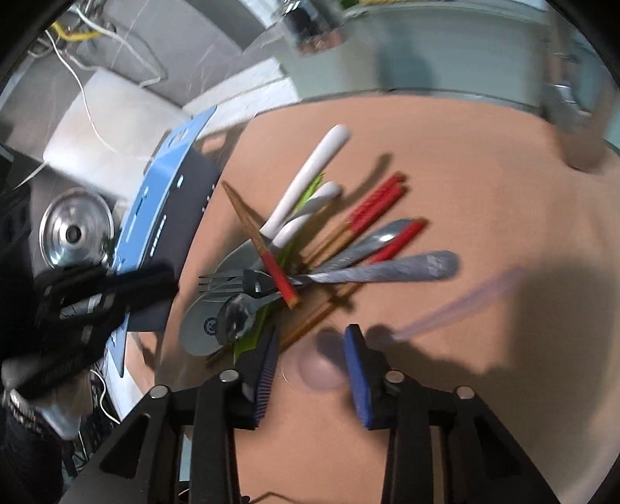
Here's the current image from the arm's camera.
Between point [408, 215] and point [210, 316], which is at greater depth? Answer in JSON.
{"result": "point [210, 316]"}

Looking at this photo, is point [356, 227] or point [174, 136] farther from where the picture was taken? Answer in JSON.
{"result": "point [174, 136]"}

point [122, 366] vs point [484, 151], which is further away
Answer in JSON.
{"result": "point [122, 366]"}

